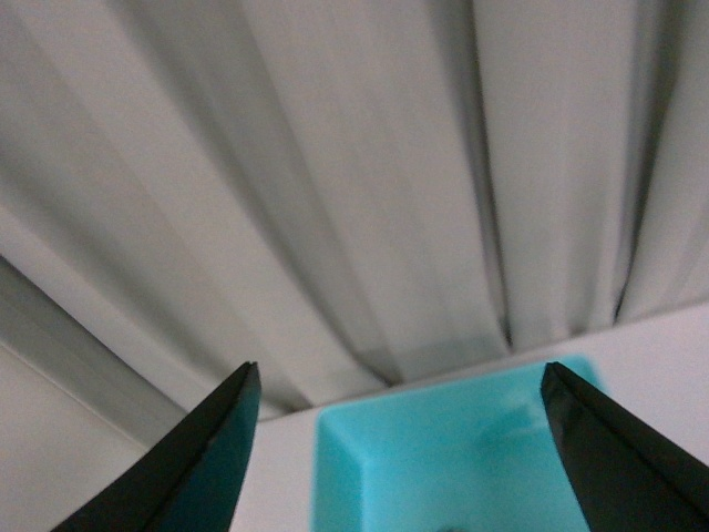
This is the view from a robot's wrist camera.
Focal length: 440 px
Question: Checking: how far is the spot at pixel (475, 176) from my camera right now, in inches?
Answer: 11.9 inches

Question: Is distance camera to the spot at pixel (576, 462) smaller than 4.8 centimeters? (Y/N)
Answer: N

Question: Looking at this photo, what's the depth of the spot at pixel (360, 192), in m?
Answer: 0.290 meters

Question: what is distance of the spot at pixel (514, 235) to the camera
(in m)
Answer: 0.327 meters

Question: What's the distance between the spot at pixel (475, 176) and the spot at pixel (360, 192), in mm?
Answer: 81 millimeters

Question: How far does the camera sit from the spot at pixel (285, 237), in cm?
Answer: 33.4 centimeters

